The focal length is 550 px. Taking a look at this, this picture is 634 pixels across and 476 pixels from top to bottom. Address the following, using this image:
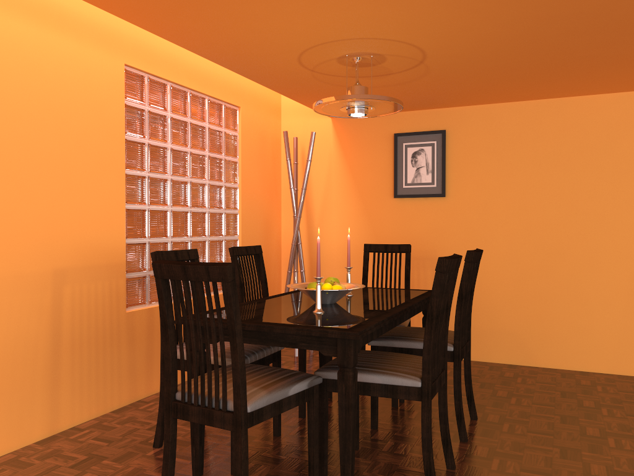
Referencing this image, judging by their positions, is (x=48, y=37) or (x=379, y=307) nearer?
(x=379, y=307)

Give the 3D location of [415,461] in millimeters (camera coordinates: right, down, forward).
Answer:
(377, 856, 2107)

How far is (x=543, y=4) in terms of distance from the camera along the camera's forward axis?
2.01 metres

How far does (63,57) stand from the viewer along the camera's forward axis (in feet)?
7.91

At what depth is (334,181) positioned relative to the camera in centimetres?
409

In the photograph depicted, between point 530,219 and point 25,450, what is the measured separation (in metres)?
3.04

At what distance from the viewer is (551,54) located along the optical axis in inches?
102

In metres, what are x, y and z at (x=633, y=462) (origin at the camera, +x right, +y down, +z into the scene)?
(1.21, 0.86, 2.09)

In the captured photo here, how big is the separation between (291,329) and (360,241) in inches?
90.7

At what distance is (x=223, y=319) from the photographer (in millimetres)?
1916

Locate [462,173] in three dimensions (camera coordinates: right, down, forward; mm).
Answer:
(986, -437, 3712)

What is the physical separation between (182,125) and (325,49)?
1081 millimetres

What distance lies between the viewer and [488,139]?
3.64 m

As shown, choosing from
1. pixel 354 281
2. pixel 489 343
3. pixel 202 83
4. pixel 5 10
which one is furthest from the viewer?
pixel 354 281

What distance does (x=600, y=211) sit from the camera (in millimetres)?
3377

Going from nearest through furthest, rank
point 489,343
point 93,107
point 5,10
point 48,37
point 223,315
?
1. point 223,315
2. point 5,10
3. point 48,37
4. point 93,107
5. point 489,343

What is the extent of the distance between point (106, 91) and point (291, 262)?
1743 millimetres

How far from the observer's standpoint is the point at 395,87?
321cm

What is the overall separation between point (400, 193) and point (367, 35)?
5.50 feet

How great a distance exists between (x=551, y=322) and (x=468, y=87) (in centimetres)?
157

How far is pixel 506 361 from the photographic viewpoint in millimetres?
3619

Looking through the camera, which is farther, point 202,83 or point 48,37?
point 202,83

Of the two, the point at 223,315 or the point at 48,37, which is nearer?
the point at 223,315
